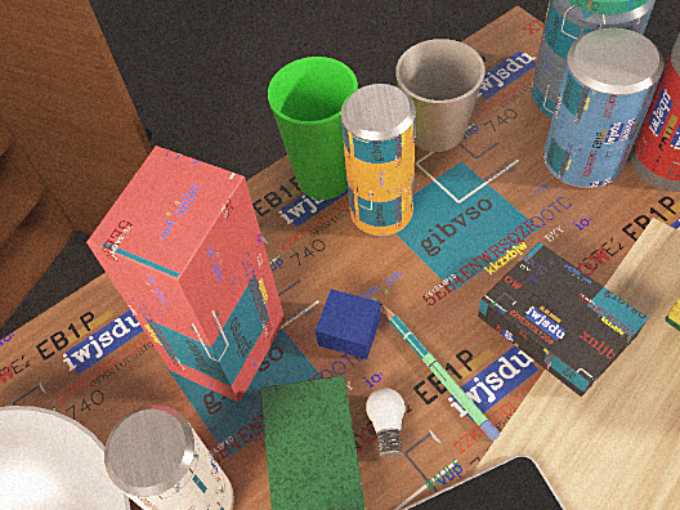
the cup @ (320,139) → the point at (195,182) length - 16.4 centimeters
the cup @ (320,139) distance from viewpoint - 59.1 centimeters
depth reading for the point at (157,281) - 43.4 centimeters
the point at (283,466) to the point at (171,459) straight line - 11.9 centimeters
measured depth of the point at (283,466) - 52.8 centimeters
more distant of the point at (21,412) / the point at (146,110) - the point at (146,110)
